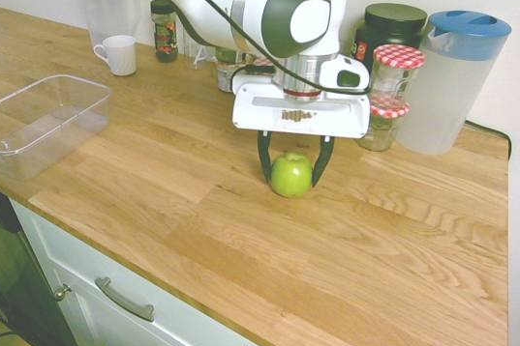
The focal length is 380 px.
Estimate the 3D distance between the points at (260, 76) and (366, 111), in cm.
15.5
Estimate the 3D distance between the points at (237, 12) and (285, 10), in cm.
5.4
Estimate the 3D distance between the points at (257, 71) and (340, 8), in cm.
13.8
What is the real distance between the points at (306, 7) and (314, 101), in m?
0.167
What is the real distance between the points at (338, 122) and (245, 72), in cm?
15.3
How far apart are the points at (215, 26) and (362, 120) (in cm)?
24.8
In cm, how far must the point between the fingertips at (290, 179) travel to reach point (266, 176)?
4.2
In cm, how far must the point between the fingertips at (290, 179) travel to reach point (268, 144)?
7.9
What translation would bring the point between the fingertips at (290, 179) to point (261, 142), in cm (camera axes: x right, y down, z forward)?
-5.3, -6.0, -3.3
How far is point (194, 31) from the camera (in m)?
0.490
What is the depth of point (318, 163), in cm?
59.6
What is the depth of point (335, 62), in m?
0.503
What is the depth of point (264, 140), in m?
0.597
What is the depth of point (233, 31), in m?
0.434
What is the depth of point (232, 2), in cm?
42.3
